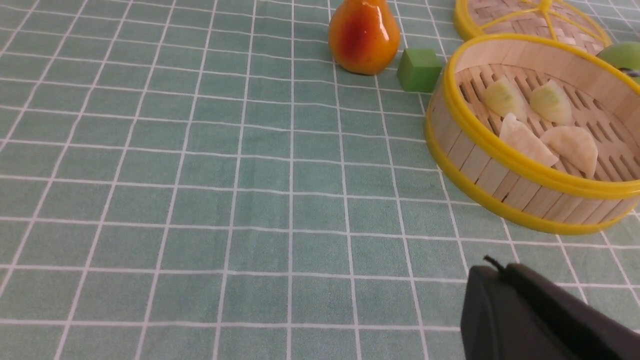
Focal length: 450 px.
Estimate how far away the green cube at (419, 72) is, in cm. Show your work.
Real size ≈ 4.7 cm
Endpoints: (419, 48), (419, 91)
Apparent size = 91 - 48 = 43 px
Distance = focal length · real size / apparent size = 450 · 4.7 / 43 = 49.2 cm
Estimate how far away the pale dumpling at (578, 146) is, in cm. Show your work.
Real size ≈ 4.8 cm
Endpoints: (553, 127), (596, 161)
Apparent size = √((596 - 553)² + (161 - 127)²) = 55 px
Distance = focal length · real size / apparent size = 450 · 4.8 / 55 = 39.3 cm
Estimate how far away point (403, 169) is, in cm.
43.2
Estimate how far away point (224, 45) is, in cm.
52.0
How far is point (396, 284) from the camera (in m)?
0.351
